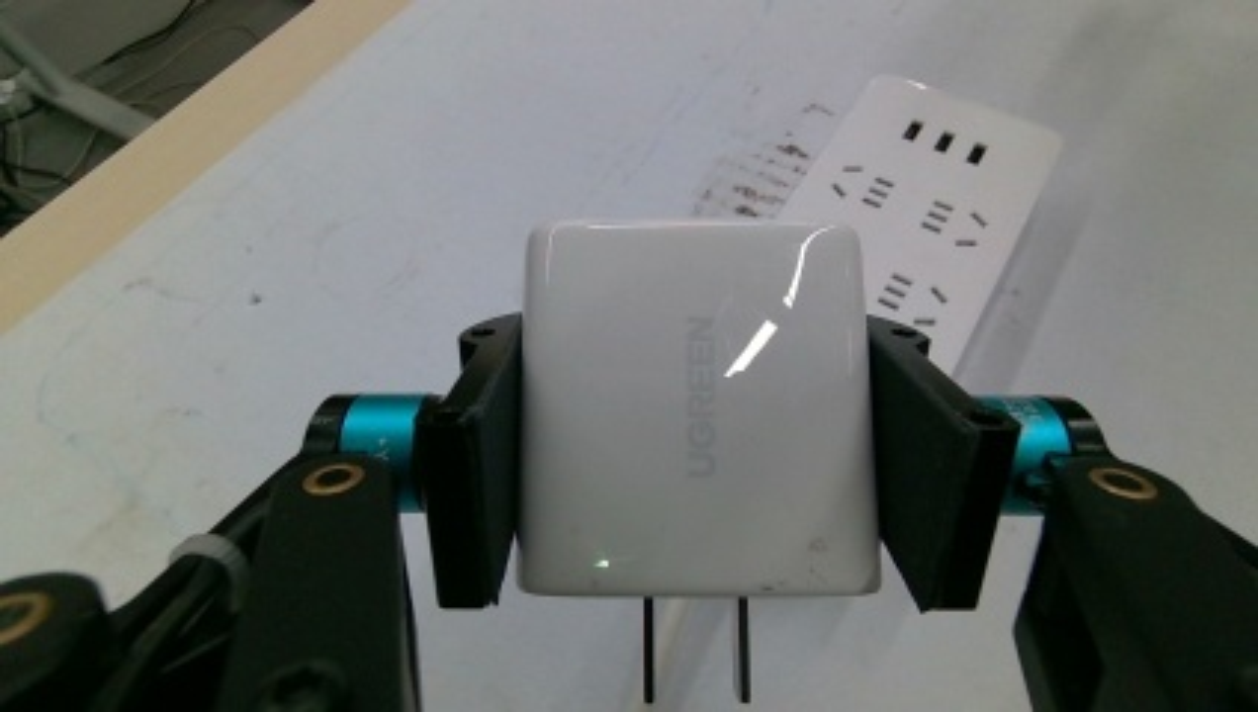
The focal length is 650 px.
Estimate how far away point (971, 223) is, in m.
0.253
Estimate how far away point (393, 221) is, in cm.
31.8
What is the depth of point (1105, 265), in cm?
27.3
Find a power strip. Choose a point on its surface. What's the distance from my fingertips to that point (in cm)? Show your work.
Where the fingertips would meet: pixel (686, 367), depth ~ 11.2 cm
Power strip: pixel (927, 173), depth ~ 26.8 cm
Ahead = object depth - fingertip depth = 26.8 - 11.2 = 15.6 cm
Right of the fingertips ~ 11.4 cm
Down from the fingertips ~ -7.8 cm
Total distance = sqrt(ahead**2 + right**2 + down**2) = sqrt(15.6**2 + 11.4**2 + (-7.8)**2) = 20.8 cm
